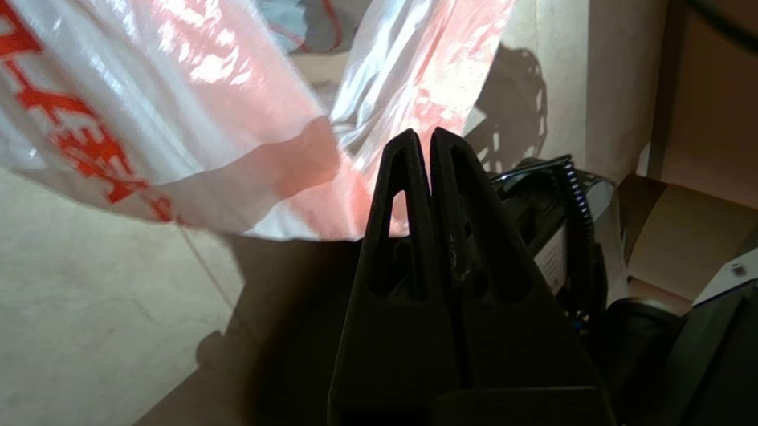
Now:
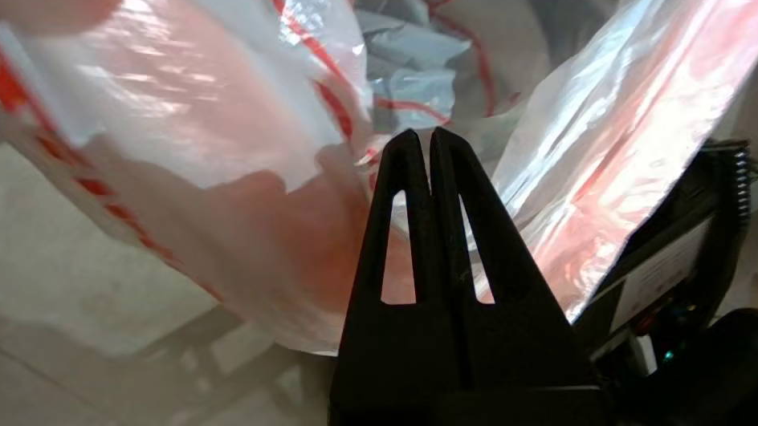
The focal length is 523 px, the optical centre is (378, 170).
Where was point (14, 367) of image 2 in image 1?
out of view
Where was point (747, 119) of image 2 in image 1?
[595, 144]
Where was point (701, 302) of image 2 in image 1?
[583, 307]
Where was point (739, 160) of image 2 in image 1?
[569, 171]
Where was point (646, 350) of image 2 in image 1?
hidden
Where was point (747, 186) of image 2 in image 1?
[583, 193]
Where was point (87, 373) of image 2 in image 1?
out of view
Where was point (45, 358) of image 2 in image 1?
out of view
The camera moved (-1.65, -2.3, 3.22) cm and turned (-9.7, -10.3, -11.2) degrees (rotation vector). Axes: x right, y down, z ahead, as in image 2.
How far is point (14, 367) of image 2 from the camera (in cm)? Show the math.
In image 1: out of view, so can't triangulate
Depth by eye ≈ 47.2 cm
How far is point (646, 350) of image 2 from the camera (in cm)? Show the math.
In image 1: hidden, so can't triangulate
Depth by eye ≈ 49.1 cm
